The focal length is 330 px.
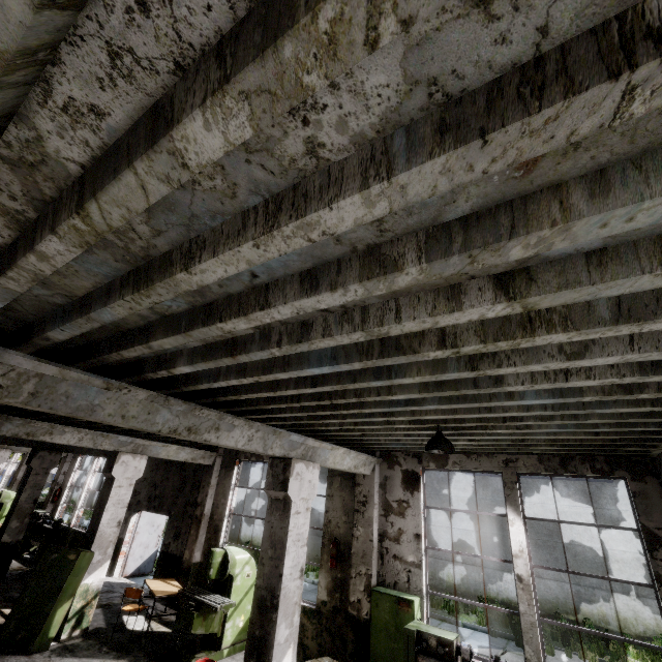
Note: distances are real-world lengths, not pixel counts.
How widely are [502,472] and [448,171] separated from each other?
7.45 m

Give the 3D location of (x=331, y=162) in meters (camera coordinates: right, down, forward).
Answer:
(0.00, -0.68, 1.34)

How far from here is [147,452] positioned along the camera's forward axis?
31.3ft

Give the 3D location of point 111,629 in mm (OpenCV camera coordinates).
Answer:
(-5364, 7283, 8078)

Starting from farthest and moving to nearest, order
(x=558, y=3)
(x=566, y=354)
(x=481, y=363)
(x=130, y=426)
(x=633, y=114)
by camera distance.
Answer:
(x=130, y=426) → (x=481, y=363) → (x=566, y=354) → (x=633, y=114) → (x=558, y=3)

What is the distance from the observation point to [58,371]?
10.4ft

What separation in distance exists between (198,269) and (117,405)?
2675mm

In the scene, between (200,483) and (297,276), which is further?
(200,483)

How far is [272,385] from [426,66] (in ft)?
11.5

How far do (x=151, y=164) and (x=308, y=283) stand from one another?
0.98 meters

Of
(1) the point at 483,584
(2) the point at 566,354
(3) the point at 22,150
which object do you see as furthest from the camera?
(1) the point at 483,584

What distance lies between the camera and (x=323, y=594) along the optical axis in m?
7.76

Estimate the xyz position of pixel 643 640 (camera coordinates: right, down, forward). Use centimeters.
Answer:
(1049, 1038, 1109)

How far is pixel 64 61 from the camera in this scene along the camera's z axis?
3.59 feet

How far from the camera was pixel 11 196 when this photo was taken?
1.67 metres

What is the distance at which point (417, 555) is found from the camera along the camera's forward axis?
7027mm

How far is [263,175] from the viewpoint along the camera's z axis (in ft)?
4.68

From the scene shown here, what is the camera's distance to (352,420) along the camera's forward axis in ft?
16.9

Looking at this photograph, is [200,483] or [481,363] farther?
[200,483]

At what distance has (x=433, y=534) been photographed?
15711mm

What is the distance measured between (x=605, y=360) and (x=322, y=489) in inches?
785

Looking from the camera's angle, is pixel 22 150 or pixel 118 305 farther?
pixel 118 305

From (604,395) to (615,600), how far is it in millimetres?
14635
